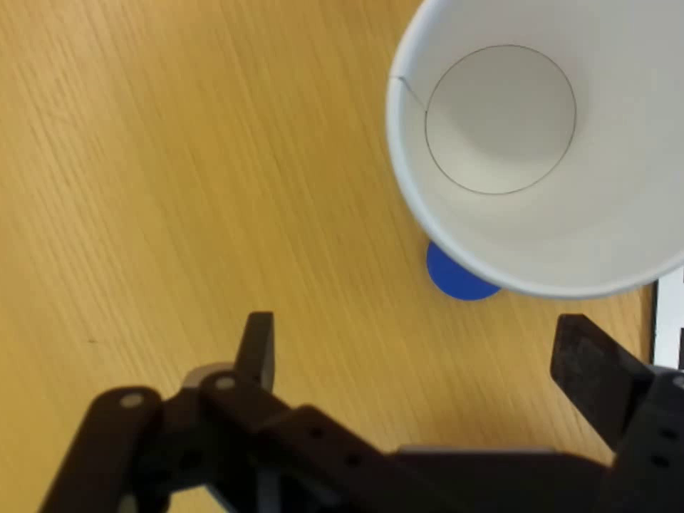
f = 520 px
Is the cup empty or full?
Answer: It looks empty.
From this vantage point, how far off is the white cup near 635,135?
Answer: 17.1 centimetres.
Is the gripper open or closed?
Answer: The gripper is open, with its two fingers spread apart.
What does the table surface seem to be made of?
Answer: Wood or wood-look laminate.
